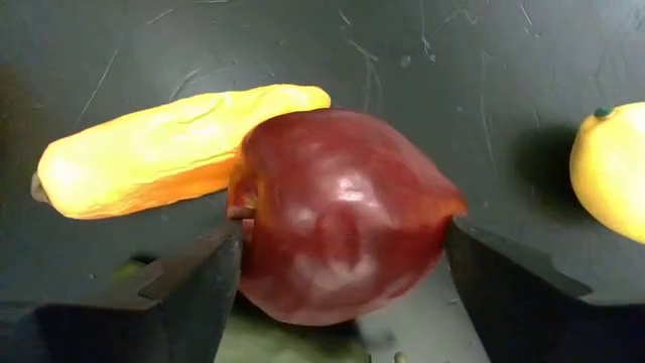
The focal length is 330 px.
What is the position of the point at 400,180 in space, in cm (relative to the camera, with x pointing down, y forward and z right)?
(0.1, 10.0, 2.5)

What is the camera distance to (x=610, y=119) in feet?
0.450

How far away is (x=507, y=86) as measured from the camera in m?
0.166

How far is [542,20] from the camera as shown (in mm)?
166

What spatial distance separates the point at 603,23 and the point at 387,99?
4.57 inches

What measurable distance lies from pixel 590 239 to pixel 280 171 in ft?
0.550

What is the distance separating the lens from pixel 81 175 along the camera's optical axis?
0.447 ft

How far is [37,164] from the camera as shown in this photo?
0.169 meters

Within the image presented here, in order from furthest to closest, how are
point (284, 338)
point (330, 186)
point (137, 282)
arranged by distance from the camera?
point (284, 338) > point (330, 186) > point (137, 282)

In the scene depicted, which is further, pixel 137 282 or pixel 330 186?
pixel 330 186

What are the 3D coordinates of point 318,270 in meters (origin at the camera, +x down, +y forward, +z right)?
(0.026, 0.095, 0.000)

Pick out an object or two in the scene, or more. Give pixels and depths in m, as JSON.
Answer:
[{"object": "red apple", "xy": [343, 218], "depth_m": 0.093}]

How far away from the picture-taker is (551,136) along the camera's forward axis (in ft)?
0.546

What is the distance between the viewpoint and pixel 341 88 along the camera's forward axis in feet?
0.548

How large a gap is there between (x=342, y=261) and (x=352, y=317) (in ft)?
0.086

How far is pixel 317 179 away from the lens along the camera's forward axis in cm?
9.5

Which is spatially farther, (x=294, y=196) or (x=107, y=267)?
(x=107, y=267)

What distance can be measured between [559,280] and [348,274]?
5.1 centimetres
